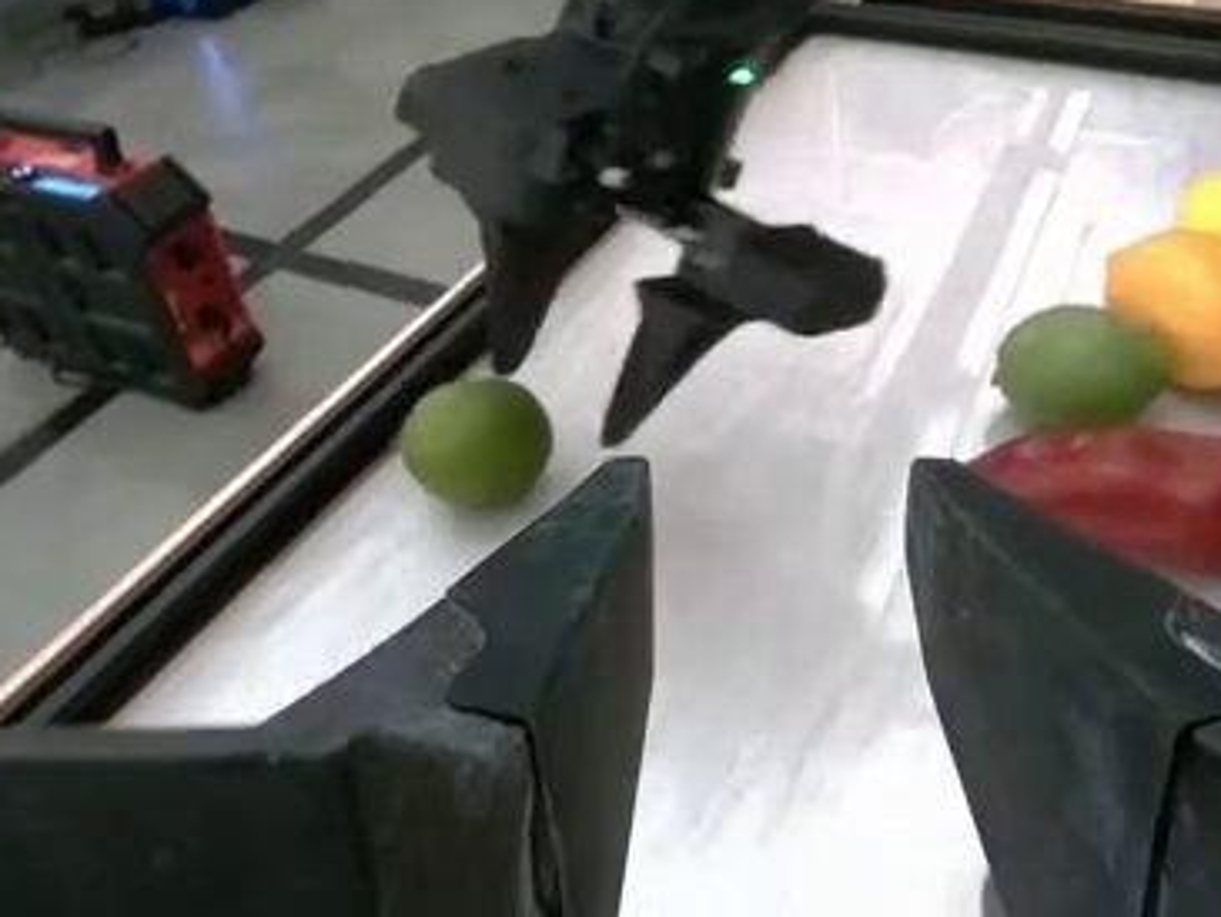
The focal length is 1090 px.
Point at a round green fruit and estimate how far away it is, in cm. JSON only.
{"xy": [480, 420], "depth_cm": 38.5}
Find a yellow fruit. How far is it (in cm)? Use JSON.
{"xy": [1192, 286], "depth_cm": 40.5}
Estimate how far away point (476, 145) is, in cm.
30.3
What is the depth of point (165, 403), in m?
1.772
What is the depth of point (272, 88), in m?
2.732
